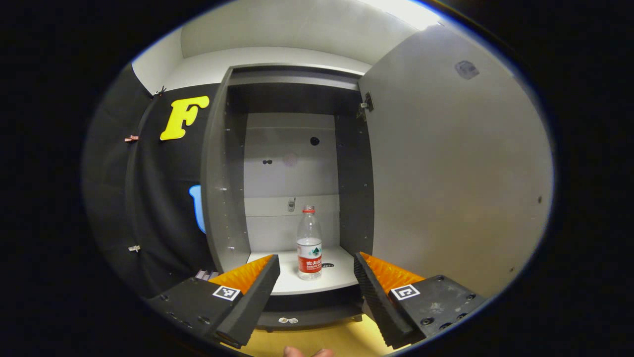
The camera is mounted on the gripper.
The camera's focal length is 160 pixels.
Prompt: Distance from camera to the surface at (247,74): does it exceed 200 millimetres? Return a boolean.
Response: True

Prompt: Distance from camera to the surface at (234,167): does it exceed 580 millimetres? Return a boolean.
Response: False

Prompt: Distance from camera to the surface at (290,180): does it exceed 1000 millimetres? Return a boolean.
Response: False

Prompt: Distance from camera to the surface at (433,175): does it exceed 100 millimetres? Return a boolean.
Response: True

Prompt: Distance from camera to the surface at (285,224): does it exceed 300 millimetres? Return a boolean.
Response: True

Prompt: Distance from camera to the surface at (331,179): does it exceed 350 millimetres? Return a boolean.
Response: True

